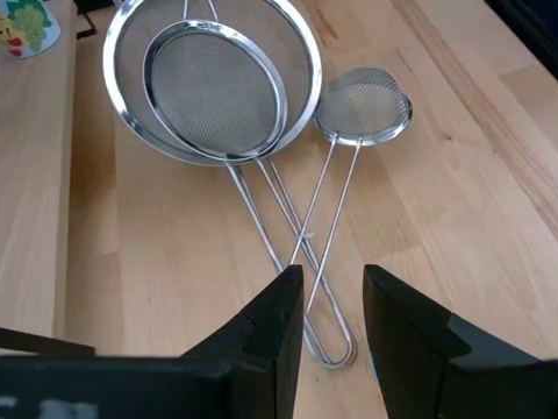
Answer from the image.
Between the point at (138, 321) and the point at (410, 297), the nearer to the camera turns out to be the point at (410, 297).
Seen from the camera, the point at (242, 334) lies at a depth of 65 millimeters.
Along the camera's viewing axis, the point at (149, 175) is 356 millimeters out.
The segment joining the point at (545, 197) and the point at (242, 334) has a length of 310 millimeters.
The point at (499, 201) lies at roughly 289 millimeters from the camera.
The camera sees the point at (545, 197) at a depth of 285 millimeters.
